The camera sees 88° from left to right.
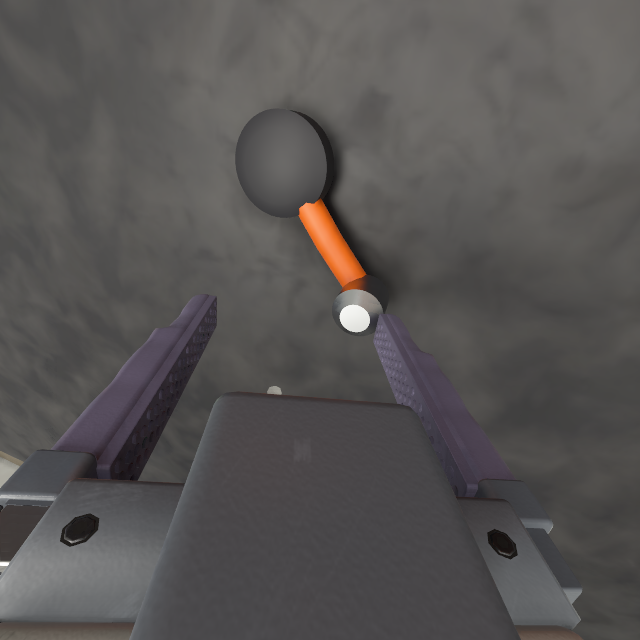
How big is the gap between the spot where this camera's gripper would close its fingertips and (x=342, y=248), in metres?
0.047

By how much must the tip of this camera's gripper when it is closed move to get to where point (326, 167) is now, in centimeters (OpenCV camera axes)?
(1.4, -7.7, -0.2)

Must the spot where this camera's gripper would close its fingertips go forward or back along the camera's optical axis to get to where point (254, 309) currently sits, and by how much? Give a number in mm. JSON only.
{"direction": "forward", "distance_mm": 73}

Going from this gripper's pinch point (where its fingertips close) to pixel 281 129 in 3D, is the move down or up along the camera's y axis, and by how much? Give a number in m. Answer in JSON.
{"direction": "up", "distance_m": 0.092}

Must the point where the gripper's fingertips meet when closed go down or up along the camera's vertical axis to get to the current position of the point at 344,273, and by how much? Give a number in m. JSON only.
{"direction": "up", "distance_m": 0.026}

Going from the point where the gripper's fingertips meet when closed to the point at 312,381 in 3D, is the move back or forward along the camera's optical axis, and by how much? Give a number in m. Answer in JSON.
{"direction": "forward", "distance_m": 0.089}

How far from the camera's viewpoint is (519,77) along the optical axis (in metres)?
0.140

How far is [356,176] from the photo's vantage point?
17.8 centimetres

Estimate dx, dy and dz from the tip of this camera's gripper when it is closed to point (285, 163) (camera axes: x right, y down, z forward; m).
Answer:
(-0.007, -0.079, 0.000)

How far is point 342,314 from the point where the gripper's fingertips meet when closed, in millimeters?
23

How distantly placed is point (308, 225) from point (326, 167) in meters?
0.030

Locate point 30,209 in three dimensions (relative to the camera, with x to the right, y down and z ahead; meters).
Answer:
(-0.231, -0.088, 0.265)

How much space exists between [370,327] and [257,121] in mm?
118

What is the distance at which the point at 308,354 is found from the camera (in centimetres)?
24.6

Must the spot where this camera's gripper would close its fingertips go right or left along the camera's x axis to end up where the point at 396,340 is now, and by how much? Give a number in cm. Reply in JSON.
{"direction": "right", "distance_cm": 4.4}

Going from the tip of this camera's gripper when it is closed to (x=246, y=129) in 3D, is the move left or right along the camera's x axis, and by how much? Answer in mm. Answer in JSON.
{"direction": "left", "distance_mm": 27}

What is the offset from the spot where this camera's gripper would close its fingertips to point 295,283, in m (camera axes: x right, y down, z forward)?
(-0.005, -0.024, 0.053)

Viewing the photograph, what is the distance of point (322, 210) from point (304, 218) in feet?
0.035

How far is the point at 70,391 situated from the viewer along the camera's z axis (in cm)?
37.9

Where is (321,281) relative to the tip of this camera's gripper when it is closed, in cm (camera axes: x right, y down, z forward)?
(1.2, -2.5, 4.6)
